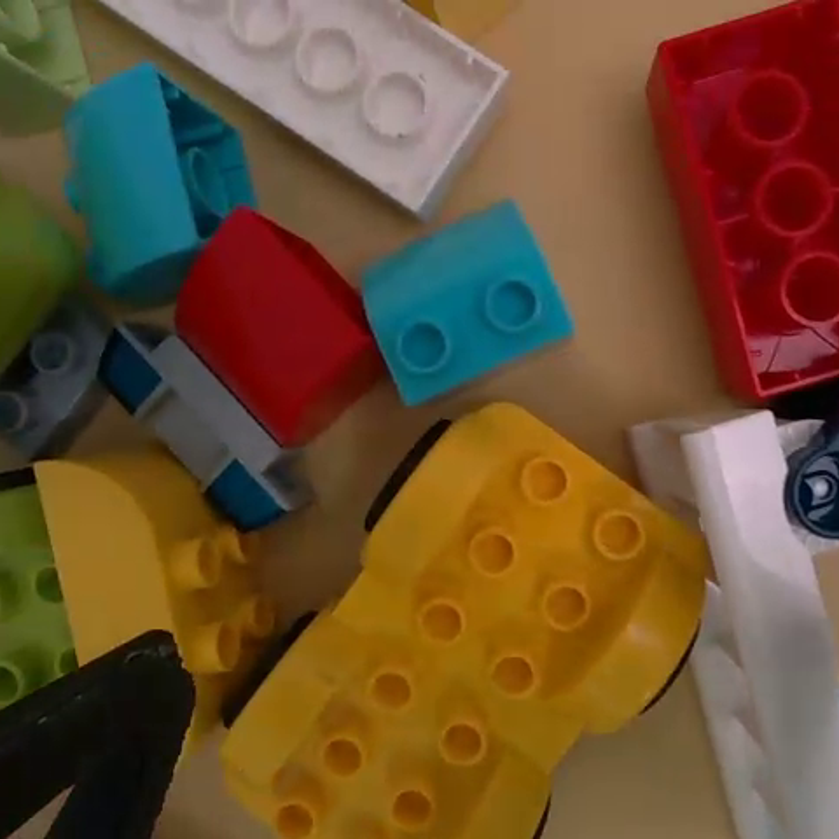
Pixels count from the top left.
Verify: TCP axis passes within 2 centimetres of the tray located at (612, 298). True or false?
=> false
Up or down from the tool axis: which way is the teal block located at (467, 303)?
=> up
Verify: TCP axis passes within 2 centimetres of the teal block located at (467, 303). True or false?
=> false
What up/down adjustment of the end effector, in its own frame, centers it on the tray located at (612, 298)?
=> up: 3.4 centimetres
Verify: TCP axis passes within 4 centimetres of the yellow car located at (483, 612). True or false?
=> true
